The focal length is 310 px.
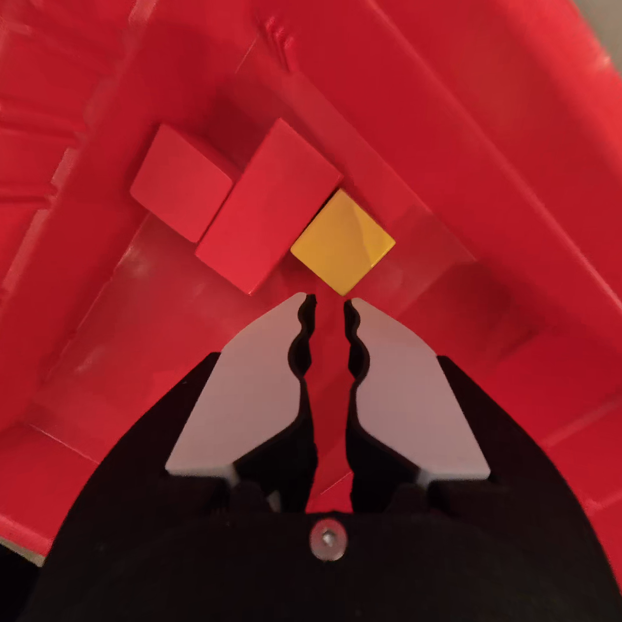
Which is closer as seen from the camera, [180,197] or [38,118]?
[38,118]

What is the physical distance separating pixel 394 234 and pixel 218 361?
100mm

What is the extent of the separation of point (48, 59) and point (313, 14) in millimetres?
63

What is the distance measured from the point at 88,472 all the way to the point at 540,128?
0.284 metres

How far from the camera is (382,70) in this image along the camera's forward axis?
0.253 feet

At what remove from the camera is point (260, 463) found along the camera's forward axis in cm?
6.4

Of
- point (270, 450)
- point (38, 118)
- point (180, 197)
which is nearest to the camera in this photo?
point (270, 450)

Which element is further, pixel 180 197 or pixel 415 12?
pixel 180 197

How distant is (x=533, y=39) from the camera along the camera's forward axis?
4.1 centimetres

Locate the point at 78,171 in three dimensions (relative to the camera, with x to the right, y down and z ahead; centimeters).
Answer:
(-7.4, -4.4, 10.8)

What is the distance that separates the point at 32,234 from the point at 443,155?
0.436 feet

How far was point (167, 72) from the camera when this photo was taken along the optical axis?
0.348 ft

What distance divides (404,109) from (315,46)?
0.121 feet

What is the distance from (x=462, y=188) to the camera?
95 mm

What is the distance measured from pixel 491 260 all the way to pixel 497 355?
0.197 ft

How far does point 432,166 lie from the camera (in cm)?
9.9

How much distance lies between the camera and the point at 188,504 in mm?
57

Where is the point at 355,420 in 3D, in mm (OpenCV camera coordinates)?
(11, 26, 72)

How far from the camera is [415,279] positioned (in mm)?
153

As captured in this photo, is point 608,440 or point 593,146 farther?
point 608,440

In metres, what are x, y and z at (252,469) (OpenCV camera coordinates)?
(-0.012, 0.033, 0.064)

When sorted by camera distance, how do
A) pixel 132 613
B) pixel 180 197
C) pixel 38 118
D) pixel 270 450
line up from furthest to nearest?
pixel 180 197, pixel 38 118, pixel 270 450, pixel 132 613

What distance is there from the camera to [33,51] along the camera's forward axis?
75 millimetres
